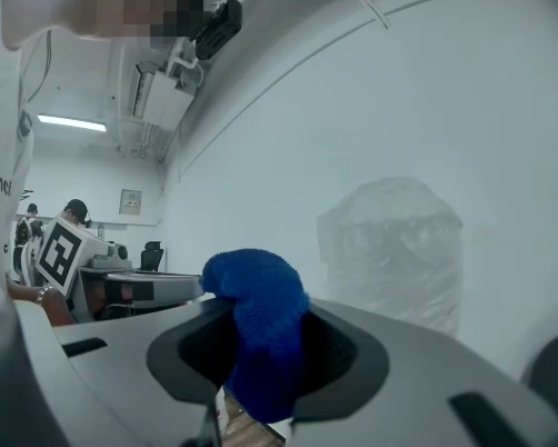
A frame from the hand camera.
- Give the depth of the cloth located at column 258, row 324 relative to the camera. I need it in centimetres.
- About 7.6 cm.
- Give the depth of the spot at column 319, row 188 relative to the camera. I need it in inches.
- The depth is 23.0 in.
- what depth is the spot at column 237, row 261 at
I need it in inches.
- Maybe 3.5 in.
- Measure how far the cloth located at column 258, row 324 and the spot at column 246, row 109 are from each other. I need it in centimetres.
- I'd say 120.9 cm.
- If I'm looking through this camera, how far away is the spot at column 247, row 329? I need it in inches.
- Looks like 3.0 in.
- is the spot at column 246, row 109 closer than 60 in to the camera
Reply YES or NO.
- YES.
